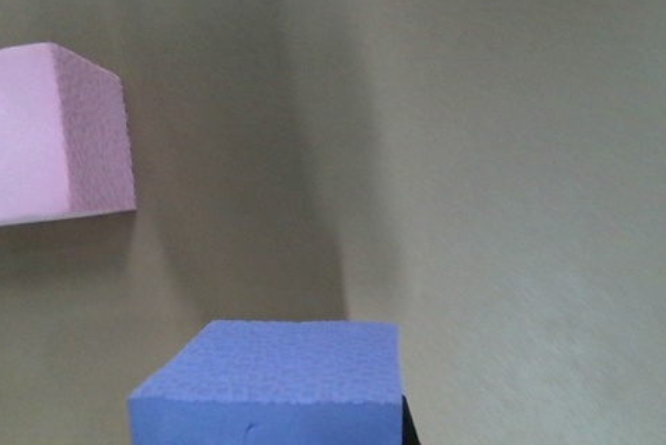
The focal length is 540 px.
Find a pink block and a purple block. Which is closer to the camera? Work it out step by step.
Pink block: at (6, 136), depth ≈ 18.3 cm
Purple block: at (268, 427), depth ≈ 10.7 cm
Comparison: 10.7 < 18.3
Answer: purple block
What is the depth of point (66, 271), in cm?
25.0
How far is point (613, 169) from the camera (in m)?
0.22
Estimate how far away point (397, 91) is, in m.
0.23
